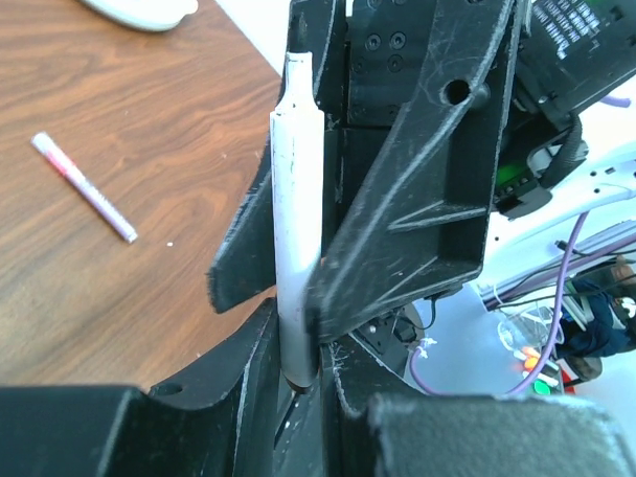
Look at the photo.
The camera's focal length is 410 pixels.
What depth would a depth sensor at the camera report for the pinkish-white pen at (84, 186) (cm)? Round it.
around 36 cm
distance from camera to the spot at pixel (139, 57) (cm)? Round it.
around 50 cm
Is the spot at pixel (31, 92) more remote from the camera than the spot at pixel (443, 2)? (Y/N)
Y
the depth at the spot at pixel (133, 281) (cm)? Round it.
around 35 cm
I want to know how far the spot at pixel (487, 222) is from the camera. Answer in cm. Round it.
around 14 cm
